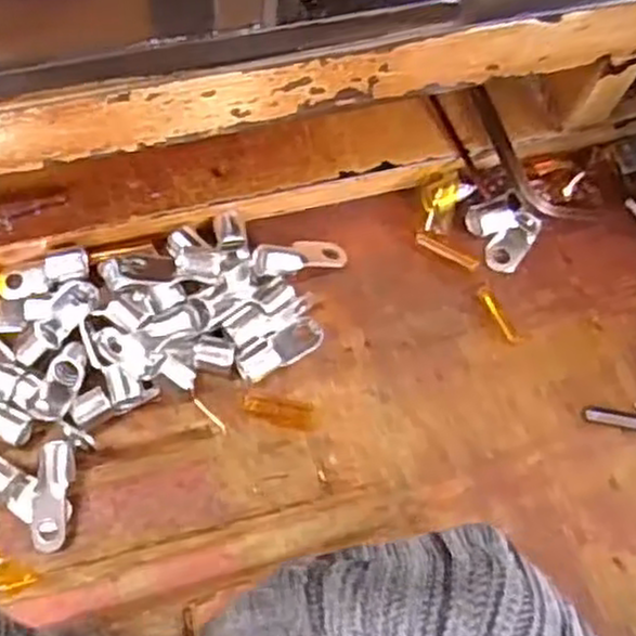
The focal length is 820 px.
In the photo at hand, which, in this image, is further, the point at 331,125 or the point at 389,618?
the point at 331,125

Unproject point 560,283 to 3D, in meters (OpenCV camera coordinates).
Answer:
(0.086, -0.012, 0.297)

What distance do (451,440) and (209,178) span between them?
0.12 meters

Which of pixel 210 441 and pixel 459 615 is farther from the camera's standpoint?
pixel 210 441

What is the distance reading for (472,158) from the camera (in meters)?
0.30

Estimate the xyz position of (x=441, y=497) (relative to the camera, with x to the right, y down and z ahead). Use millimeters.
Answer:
(39, 57, 261)

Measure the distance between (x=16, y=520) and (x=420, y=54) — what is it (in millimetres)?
182

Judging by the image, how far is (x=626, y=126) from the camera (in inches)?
12.21

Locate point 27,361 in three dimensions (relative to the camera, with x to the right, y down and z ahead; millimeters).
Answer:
(-93, 14, 257)

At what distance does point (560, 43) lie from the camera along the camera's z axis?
247 mm

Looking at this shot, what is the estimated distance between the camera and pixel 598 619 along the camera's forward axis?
25.3cm

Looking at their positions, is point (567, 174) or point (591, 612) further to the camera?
point (567, 174)

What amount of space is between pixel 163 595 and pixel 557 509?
126mm

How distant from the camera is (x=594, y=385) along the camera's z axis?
0.28m

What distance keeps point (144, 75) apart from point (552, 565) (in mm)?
190

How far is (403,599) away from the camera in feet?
0.60

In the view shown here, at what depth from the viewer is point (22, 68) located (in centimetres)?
19.6

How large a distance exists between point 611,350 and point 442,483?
7.9 cm

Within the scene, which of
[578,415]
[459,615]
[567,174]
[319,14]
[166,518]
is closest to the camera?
[459,615]

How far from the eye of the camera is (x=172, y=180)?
0.28 metres

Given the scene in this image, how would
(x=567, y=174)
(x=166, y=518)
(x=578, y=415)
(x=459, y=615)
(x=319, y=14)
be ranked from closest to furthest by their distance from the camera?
(x=459, y=615), (x=319, y=14), (x=166, y=518), (x=578, y=415), (x=567, y=174)

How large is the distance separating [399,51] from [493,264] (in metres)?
0.10

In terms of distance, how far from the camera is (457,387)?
0.28m
